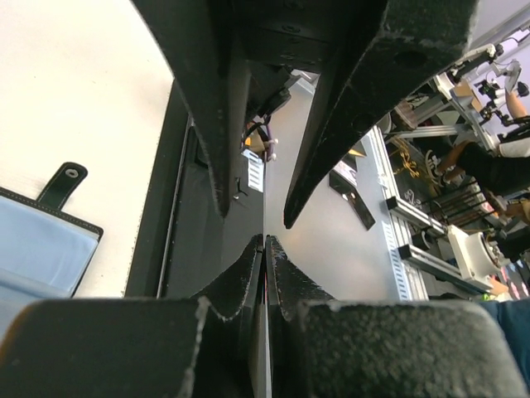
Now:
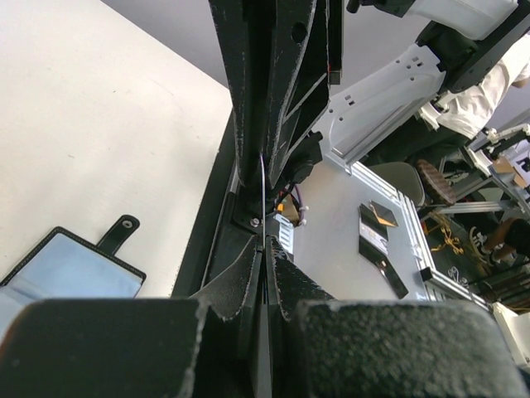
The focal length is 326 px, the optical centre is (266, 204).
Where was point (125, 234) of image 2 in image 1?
[71, 184]
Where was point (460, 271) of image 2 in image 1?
[414, 193]
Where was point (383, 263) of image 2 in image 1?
[353, 195]
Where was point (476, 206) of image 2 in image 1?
[434, 130]
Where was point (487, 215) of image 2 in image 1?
[442, 139]
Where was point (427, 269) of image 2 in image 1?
[393, 198]
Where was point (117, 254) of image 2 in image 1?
[64, 209]
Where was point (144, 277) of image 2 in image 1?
[101, 232]
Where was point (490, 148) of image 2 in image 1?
[454, 71]
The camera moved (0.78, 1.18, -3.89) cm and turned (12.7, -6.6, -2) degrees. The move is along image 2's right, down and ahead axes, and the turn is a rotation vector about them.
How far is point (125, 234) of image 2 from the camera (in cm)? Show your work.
Match in image 1: (71, 184)
Lens distortion: small
Without the rotation = (71, 184) rotated by (-12.7, 6.6, 2) degrees = (117, 250)
Disparity in y = 250 - 234 = 16 px
Pixels from centre = 250 - 204 = 46 px
Depth = (focal length * move down - pixels from centre * move ahead) / disparity = (326 * 1.18 - 46 * (-3.89)) / 16 = (384.68 - (-178.94)) / 16 = 563.62 / 16 = 35.2 cm
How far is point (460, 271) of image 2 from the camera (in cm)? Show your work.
Match in image 1: (414, 193)
Lens distortion: small
Without the rotation = (414, 193) rotated by (-12.7, 6.6, 2) degrees = (465, 274)
Disparity in x = 465 - 460 = 5 px, too small to triangulate
Depth: about 271.4 cm
